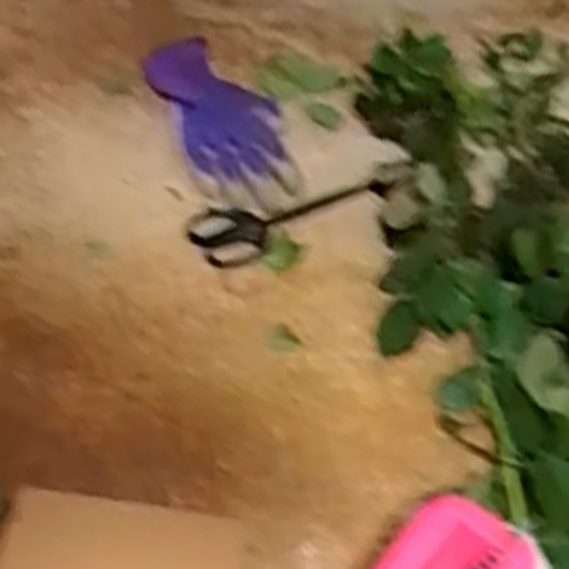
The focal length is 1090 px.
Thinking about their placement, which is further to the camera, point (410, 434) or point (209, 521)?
point (410, 434)

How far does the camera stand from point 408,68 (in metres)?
1.004

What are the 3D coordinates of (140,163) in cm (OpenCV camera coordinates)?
(-12.2, -10.2, 91.1)

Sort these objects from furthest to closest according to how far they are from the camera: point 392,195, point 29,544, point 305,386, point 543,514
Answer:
point 392,195, point 305,386, point 543,514, point 29,544

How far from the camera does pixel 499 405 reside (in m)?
0.740

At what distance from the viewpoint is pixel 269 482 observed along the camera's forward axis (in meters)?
0.698

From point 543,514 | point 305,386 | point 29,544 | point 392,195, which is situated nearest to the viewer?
point 29,544

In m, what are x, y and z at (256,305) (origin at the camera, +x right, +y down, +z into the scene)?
(-0.022, 0.016, 0.826)

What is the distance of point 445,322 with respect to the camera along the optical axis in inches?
31.42

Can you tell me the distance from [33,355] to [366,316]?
0.825 feet

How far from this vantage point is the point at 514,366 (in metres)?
0.733

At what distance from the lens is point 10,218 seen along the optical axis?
805 millimetres

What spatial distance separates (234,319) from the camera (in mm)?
806

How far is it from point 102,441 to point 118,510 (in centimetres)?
8.2

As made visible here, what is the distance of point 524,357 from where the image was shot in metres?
0.732

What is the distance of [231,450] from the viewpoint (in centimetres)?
71.5

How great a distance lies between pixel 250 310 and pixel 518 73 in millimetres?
396

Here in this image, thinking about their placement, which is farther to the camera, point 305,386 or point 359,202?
point 359,202

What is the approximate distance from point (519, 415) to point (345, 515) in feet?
0.460

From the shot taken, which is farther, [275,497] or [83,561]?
[275,497]

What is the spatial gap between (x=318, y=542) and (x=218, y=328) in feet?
0.628

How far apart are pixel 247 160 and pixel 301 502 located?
1.083ft

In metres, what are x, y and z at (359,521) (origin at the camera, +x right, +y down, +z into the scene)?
(0.047, 0.149, 0.685)
